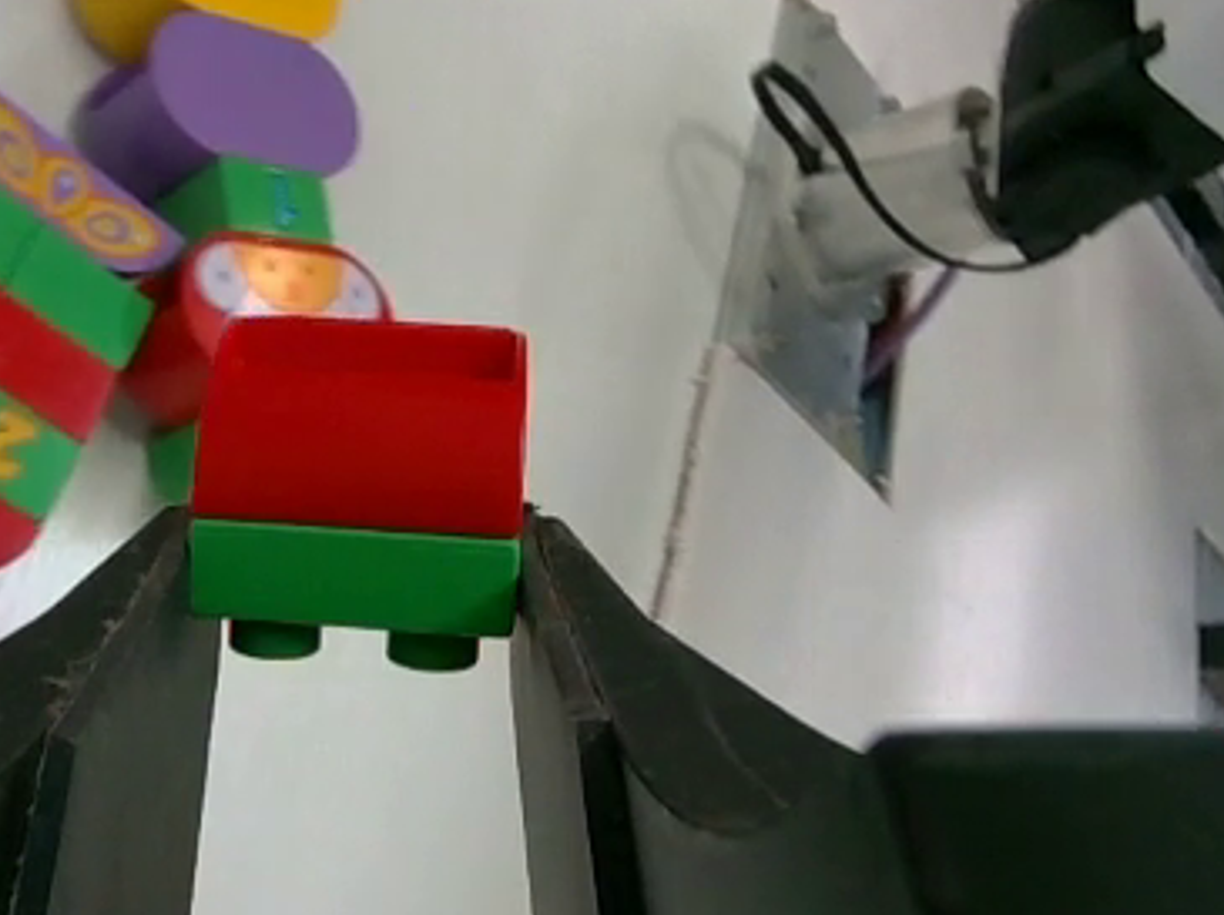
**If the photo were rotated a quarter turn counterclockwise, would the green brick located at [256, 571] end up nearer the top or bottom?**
bottom

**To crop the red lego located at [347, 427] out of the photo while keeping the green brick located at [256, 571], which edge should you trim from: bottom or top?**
top

